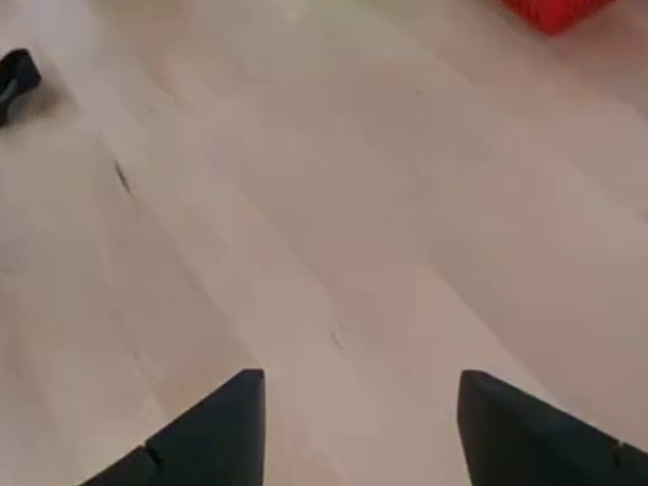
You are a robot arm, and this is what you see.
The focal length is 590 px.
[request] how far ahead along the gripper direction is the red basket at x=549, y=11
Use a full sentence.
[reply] The approach-axis offset between the TCP and the red basket at x=549, y=11 is 259 millimeters.
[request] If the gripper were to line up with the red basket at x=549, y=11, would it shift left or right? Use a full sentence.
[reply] Relative to my fingers, the red basket at x=549, y=11 is on my right.
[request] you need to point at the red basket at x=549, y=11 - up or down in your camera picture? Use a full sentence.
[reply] To line up on the red basket at x=549, y=11, the camera view shows the gripper should go up.
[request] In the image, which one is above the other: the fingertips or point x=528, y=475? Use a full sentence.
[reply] In the image, the fingertips are above point x=528, y=475.
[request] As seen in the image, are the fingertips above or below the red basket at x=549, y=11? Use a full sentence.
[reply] The fingertips appear below the red basket at x=549, y=11 in the image.
